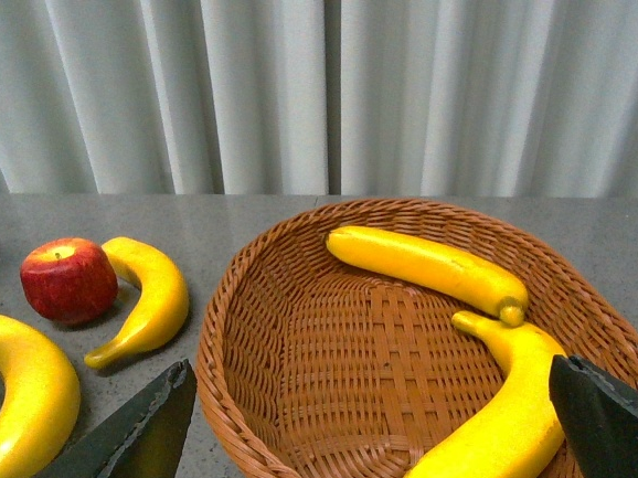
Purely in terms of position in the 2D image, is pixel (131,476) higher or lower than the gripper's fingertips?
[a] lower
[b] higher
[a]
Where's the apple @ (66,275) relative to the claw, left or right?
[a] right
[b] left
[b]
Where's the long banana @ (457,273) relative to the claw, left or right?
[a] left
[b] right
[b]
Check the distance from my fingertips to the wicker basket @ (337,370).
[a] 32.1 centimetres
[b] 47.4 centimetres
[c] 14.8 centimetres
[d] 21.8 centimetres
[d]
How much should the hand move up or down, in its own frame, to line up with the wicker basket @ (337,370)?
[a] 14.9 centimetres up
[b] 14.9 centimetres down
[b]
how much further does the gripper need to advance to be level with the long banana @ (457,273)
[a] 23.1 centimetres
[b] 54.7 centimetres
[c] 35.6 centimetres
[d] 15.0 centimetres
[a]
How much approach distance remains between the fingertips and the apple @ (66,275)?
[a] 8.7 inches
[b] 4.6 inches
[a]
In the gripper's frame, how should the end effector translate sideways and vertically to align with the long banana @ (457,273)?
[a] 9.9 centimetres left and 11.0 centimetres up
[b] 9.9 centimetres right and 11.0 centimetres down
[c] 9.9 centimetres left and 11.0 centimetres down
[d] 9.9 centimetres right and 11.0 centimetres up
[b]
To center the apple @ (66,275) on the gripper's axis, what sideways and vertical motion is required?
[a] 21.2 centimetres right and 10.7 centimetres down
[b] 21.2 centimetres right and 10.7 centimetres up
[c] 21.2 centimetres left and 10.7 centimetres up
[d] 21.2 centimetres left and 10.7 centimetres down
[d]
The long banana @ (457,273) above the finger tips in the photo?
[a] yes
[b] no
[a]
